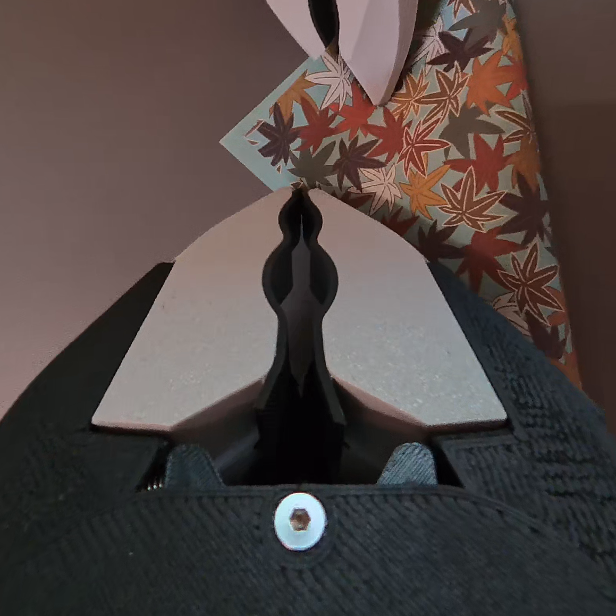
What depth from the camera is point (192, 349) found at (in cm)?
7.8

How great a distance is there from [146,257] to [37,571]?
0.106m

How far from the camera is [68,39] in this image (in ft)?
0.486

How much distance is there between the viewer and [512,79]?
0.116 m

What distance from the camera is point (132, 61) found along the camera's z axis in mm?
147

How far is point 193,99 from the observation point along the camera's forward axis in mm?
145

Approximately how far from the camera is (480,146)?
11.8 centimetres

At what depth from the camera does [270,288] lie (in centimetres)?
9.1

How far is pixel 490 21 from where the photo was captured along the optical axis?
4.46 inches

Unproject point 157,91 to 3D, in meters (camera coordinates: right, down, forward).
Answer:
(-0.056, -0.082, 0.146)

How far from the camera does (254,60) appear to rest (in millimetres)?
145

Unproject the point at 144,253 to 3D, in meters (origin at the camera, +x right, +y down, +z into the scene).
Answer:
(-0.055, -0.021, 0.143)

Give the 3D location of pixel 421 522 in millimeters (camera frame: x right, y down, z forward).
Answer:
(13, 23, 55)
